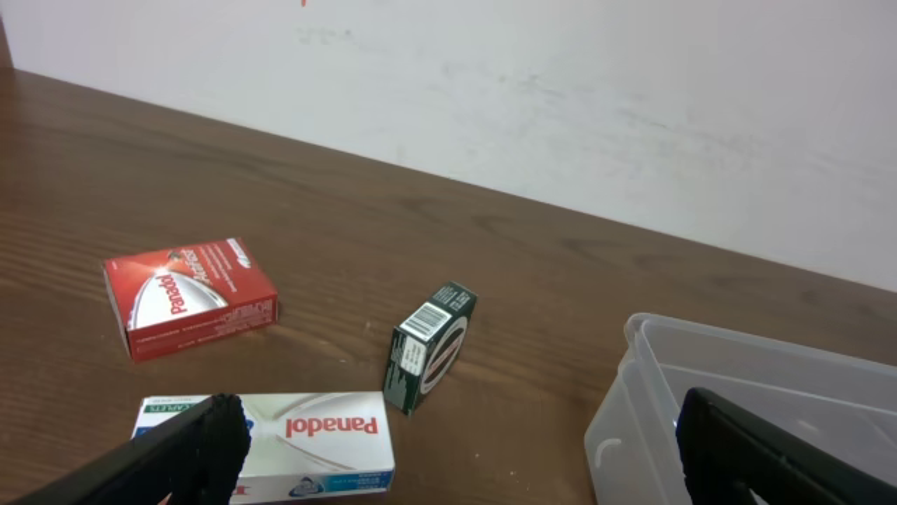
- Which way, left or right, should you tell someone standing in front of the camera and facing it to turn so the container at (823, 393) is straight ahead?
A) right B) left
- B)
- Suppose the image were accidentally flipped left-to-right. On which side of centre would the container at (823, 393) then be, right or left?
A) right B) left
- B)
